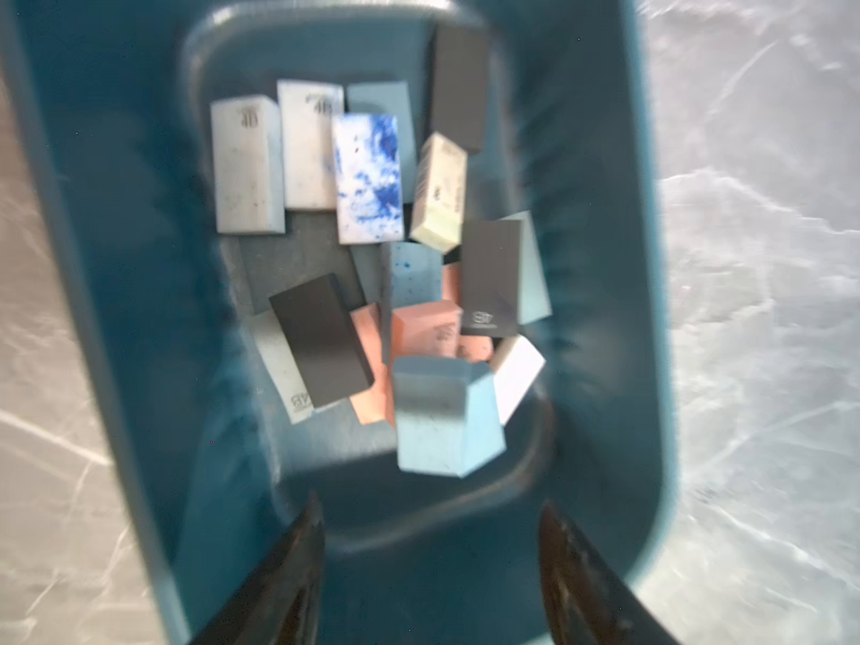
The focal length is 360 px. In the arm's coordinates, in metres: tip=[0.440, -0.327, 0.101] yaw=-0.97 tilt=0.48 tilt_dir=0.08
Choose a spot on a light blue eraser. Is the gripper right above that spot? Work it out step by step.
Light blue eraser: at (447, 415)
Spot straight below the gripper: (409, 459)
Error right in the picture ~ 0.011 m
Error up in the picture ~ 0.018 m
Picture right, in the arm's axes = (cos(yaw), sin(yaw)) = (cos(-0.97), sin(-0.97)) = (0.565, -0.825)
Picture up, in the arm's axes = (-sin(yaw), cos(yaw)) = (0.825, 0.565)
Move = error right * picture right + error up * picture up = 0.011 * (0.565, -0.825) + 0.018 * (0.825, 0.565) = (0.021, 0.001) m
Target = tip + move = (0.440, -0.327) + (0.021, 0.001) = (0.461, -0.326) m
Distance to move = sqrt(0.021**2 + 0.001**2) = 0.021 m
Lined up (within 0.02 m)? 0.021 >= 0.02, so no
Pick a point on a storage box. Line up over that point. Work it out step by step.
Storage box: at (124, 280)
Spot straight below the gripper: (409, 459)
Error right in the picture ~ -0.079 m
Error up in the picture ~ 0.060 m
Picture right, in the arm's axes = (cos(yaw), sin(yaw)) = (cos(-0.97), sin(-0.97)) = (0.565, -0.825)
Picture up, in the arm's axes = (-sin(yaw), cos(yaw)) = (0.825, 0.565)
Move = error right * picture right + error up * picture up = -0.079 * (0.565, -0.825) + 0.060 * (0.825, 0.565) = (0.005, 0.099) m
Target = tip + move = (0.440, -0.327) + (0.005, 0.099) = (0.445, -0.228) m
Distance to move = sqrt(0.005**2 + 0.099**2) = 0.099 m
Already lined up (within 0.02 m)? 0.099 >= 0.02, so no
